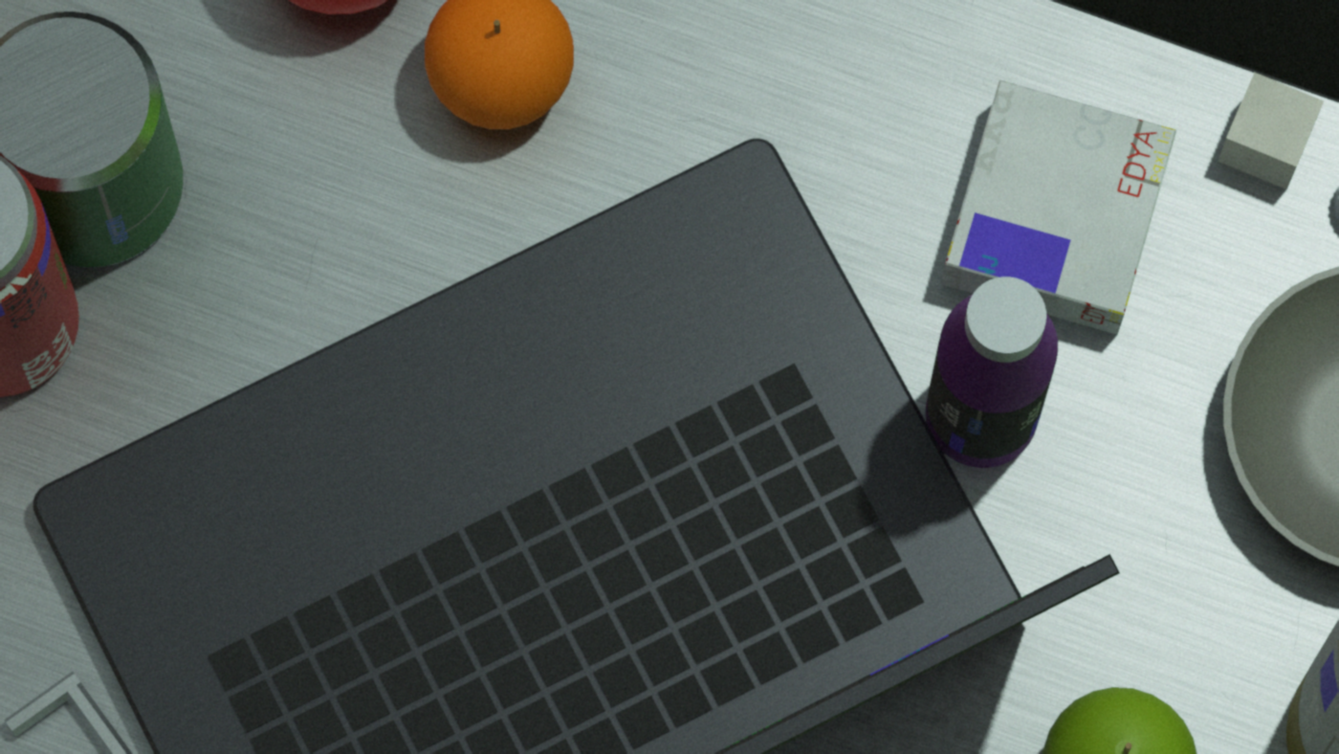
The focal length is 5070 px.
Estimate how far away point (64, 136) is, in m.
1.97
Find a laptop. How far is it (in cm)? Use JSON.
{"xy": [552, 510], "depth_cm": 202.7}
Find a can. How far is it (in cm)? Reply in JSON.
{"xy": [89, 135], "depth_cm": 196.6}
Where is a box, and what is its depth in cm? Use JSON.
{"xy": [1060, 204], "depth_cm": 204.5}
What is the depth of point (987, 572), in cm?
202.2
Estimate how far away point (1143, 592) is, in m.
2.03
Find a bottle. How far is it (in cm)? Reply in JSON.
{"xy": [992, 373], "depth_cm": 193.5}
